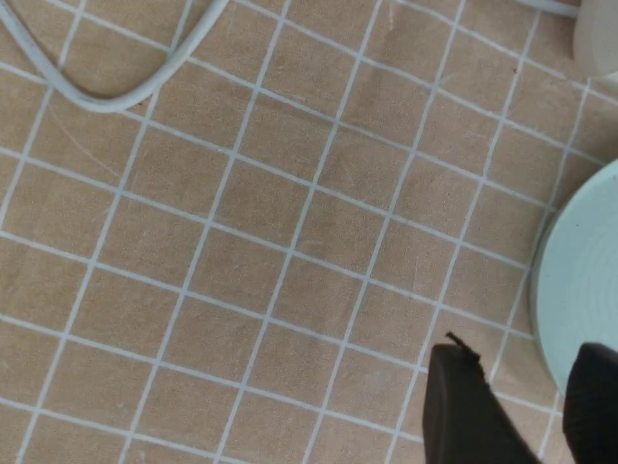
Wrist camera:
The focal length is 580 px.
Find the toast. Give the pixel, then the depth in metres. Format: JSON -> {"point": null, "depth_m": null}
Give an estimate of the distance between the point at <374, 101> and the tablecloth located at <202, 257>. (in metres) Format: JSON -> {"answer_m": 0.134}
